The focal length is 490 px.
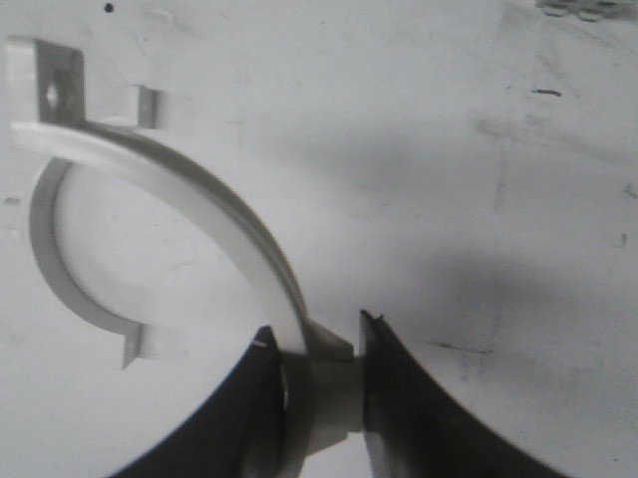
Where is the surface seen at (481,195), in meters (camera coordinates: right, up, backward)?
(0.089, 0.017, -0.264)

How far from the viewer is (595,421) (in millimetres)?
273

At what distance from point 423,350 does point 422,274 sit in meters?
0.043

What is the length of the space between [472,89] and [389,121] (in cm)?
4.6

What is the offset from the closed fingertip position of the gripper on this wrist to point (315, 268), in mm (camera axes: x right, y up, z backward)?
(-3, 9, -157)

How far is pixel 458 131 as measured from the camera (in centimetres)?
26.2

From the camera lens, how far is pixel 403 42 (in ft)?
0.848

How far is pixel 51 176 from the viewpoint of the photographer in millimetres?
267

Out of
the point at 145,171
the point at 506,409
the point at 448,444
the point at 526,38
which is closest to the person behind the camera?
the point at 448,444

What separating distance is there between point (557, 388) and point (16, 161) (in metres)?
0.325

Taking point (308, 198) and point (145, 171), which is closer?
point (145, 171)

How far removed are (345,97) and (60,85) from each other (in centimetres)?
18.2

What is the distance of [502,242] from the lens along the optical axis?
0.873 ft

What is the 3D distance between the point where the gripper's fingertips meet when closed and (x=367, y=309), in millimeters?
160

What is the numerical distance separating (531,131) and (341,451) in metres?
0.206

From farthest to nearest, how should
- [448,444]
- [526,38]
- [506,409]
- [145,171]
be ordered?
1. [506,409]
2. [526,38]
3. [145,171]
4. [448,444]

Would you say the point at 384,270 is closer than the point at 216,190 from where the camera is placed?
No

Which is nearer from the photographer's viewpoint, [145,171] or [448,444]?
[448,444]

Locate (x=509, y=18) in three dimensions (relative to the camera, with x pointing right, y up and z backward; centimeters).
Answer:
(10.0, 10.8, -25.5)

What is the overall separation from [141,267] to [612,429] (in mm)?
277

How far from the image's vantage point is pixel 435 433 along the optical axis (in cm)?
7.0

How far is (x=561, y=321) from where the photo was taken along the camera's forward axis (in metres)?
0.268

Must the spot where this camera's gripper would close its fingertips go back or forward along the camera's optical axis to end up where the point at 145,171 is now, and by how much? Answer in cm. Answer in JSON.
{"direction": "back", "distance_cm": 2.1}

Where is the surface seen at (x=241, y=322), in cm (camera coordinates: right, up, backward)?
(-4.2, -5.4, -27.8)

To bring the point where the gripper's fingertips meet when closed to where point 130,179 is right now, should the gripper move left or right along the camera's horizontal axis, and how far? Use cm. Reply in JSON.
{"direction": "left", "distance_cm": 3.9}

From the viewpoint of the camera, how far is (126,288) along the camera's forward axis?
28.0cm

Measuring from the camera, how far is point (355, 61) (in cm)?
26.1
